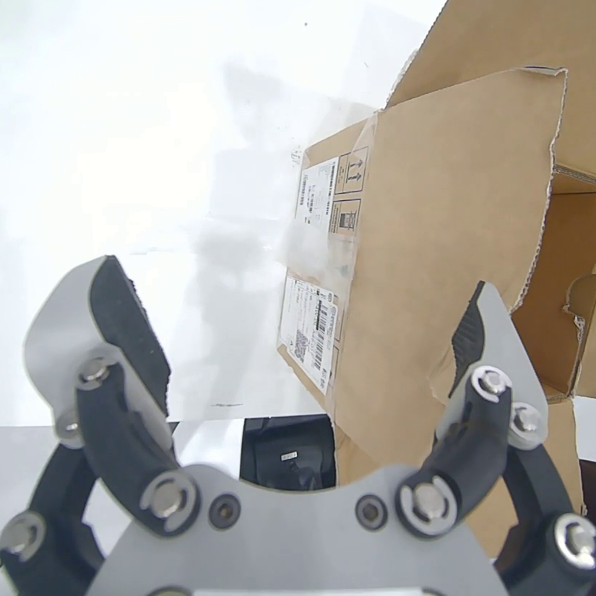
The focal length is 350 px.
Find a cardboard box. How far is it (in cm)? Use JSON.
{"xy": [405, 184], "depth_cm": 21.3}
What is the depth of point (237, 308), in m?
0.39
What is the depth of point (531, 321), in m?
0.41
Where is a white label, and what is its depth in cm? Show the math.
Pixel: (318, 181)
Edge pixels: (311, 224), (320, 163)
Apparent size = sqrt((320 - 311)**2 + (224 - 163)**2) = 62 px
Real size ~ 6.0 cm
Depth = focal length * real size / apparent size = 350 * 6.0 / 62 = 33.9 cm
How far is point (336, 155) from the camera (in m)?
0.31
